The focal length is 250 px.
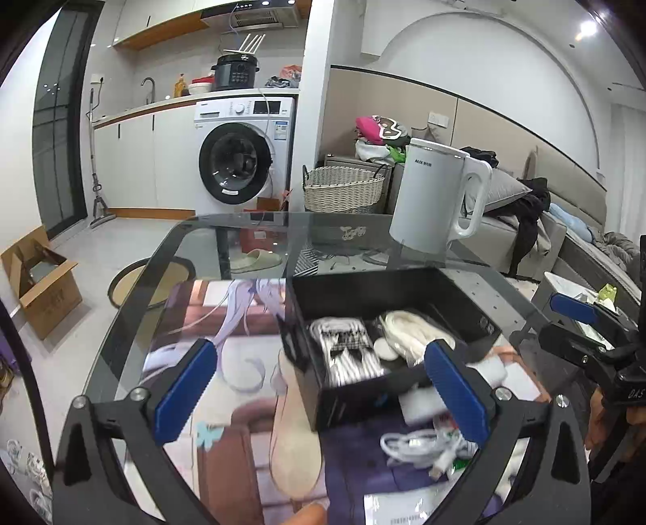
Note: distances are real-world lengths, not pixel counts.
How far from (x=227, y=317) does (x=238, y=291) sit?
0.160 feet

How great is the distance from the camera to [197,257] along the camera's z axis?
38.4 centimetres

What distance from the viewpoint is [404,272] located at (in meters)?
0.259

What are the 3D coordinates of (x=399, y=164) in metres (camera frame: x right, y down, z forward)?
(0.490, -0.651, 1.406)

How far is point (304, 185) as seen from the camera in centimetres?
115.6

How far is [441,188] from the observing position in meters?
0.423

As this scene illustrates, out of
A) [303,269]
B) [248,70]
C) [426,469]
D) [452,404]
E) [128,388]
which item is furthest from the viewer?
[248,70]

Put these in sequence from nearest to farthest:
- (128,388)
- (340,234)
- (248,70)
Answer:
(128,388) → (340,234) → (248,70)

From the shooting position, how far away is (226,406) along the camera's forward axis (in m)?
0.176

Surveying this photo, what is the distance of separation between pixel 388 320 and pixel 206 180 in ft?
4.663

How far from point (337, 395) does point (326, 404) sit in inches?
0.43

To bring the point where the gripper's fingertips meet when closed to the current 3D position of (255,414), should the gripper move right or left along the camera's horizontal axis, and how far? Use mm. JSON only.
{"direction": "left", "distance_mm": 55}

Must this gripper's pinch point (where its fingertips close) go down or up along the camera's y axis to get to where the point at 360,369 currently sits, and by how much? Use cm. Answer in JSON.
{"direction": "down", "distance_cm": 5.0}

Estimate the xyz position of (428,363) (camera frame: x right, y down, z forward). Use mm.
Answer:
(50, 45, 103)

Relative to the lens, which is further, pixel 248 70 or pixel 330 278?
pixel 248 70

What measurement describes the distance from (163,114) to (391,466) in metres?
1.944

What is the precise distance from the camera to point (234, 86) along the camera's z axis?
113.2 centimetres

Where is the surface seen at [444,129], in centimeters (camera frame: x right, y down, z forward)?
(99.2, -112.1, 159.4)

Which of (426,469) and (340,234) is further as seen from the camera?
(340,234)

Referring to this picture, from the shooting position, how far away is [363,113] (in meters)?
1.602

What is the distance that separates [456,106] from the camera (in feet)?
4.848

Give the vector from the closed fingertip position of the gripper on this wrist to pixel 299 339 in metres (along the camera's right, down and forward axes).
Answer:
(-0.016, 0.017, 0.047)

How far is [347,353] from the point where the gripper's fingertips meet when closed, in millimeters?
90

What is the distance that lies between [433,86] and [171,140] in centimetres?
198.8

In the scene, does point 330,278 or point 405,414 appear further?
point 330,278

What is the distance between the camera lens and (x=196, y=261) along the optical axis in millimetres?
374

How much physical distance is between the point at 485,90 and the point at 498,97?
0.146 m
